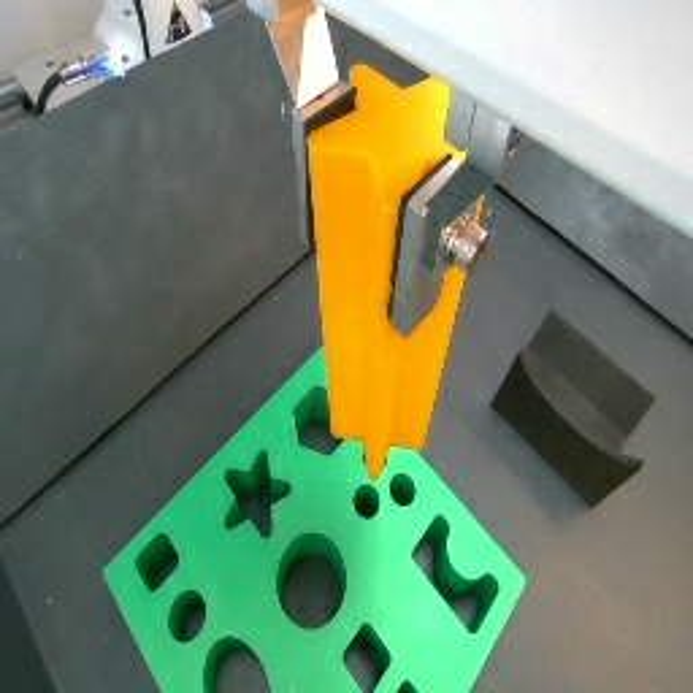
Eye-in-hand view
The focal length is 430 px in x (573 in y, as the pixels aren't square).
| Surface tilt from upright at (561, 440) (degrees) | 0 |
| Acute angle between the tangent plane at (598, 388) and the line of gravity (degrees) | 24 |
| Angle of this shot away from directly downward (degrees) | 35 |
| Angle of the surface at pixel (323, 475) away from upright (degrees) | 89 |
